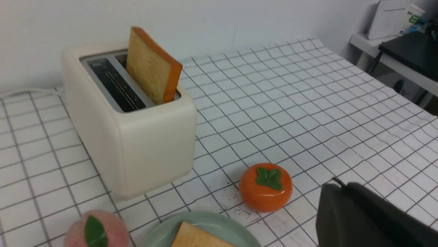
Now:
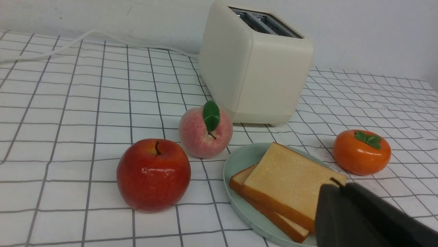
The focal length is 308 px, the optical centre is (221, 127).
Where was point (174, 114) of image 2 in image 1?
[55, 210]
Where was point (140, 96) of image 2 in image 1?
[6, 196]
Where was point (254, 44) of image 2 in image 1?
[121, 131]
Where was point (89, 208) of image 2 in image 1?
out of view
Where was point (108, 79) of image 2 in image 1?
out of view
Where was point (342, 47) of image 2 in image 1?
[231, 33]
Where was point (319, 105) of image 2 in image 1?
[219, 118]
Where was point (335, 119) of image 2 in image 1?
[238, 134]
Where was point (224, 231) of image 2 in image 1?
out of view
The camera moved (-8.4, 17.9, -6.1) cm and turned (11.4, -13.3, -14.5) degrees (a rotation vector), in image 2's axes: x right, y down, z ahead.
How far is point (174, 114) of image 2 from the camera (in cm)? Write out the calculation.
In image 1: (55, 210)
Lens distortion: small
With the camera's turn undone = (55, 210) rotated by (-11.4, 13.3, 14.5) degrees = (109, 233)
Disparity in y = 233 − 114 = 119 px
Pixels from centre = 233 − 127 = 106 px
Depth = (focal length × move down − pixels from centre × move ahead) / disparity = (308 × 17.9 − 106 × (-6.1)) / 119 = (5513.2 − (-646.6)) / 119 = 6159.8 / 119 = 51.8 cm
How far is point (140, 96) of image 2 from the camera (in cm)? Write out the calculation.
In image 1: (6, 196)
Lens distortion: small
With the camera's turn undone = (6, 196) rotated by (-11.4, 13.3, 14.5) degrees = (75, 206)
Disparity in y = 206 − 96 = 110 px
Pixels from centre = 206 − 127 = 79 px
Depth = (focal length × move down − pixels from centre × move ahead) / disparity = (308 × 17.9 − 79 × (-6.1)) / 110 = (5513.2 − (-481.9)) / 110 = 5995.1 / 110 = 54.5 cm
